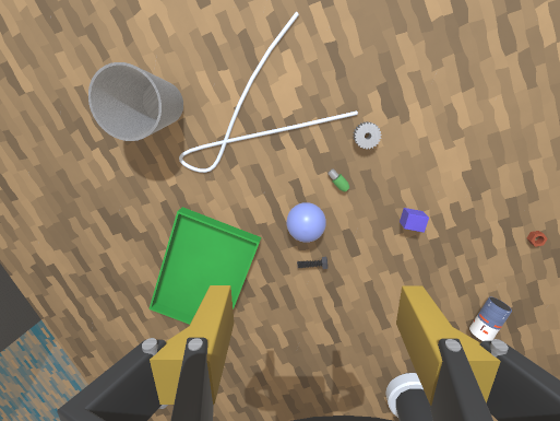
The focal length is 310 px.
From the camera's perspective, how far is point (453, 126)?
0.401 metres

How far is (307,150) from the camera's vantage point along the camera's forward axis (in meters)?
0.435

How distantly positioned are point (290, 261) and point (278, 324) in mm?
122

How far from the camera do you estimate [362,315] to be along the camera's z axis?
51.8 centimetres

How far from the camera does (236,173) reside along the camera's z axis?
459 millimetres

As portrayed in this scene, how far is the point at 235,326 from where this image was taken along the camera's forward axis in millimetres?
554

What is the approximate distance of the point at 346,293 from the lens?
0.507m

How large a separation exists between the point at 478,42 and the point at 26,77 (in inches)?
24.51

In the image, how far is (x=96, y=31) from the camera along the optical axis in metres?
0.412

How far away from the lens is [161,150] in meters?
0.459

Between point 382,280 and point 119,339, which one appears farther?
point 119,339

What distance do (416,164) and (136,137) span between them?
0.369 metres

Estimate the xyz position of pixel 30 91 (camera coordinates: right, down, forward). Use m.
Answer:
(-0.365, -0.175, 0.451)

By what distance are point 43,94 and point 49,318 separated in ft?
1.317

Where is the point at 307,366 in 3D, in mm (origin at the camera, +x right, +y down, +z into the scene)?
(50, 278, 567)
